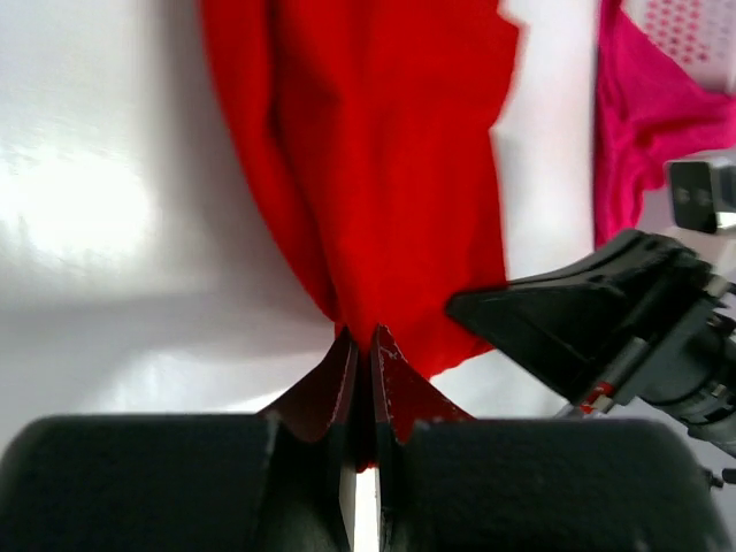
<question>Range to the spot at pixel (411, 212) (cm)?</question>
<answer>The spot at pixel (411, 212) sits about 21.3 centimeters away.</answer>
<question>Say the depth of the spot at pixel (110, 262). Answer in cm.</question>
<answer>The depth is 12.9 centimeters.</answer>
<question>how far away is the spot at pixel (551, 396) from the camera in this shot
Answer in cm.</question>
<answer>47.8 centimeters.</answer>
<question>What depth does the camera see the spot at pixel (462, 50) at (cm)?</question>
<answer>21.6 centimeters from the camera.</answer>
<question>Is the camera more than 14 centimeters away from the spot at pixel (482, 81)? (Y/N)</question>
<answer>Y</answer>
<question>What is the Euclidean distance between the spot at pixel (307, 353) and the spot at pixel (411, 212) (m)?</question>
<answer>Around 0.081 meters.</answer>
